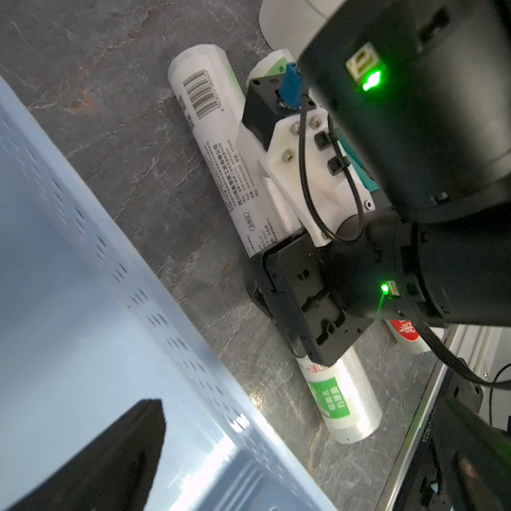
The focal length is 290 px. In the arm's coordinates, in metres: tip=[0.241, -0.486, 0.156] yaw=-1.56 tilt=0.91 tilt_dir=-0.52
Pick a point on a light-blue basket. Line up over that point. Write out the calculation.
Light-blue basket: pixel (35, 328)
Going straight down, the gripper lands at: (232, 391)
Gap right in the image ≈ -0.090 m
Gap up in the image ≈ 0.028 m
Image right, in the arm's axes = (cos(yaw), sin(yaw)) = (cos(-1.56), sin(-1.56)) = (0.011, -1.000)
Image up, in the arm's axes = (-sin(yaw), cos(yaw)) = (1.000, 0.011)
Move = gap right × image right + gap up × image up = -0.090 × (0.011, -1.000) + 0.028 × (1.000, 0.011) = (0.027, 0.090) m
Target = tip + move = (0.241, -0.486) + (0.027, 0.090) = (0.268, -0.396) m
Distance to move = √(0.027² + 0.090²) = 0.094 m
Lined up to begin with (within 0.02 m)? 0.094 ≥ 0.02, so no
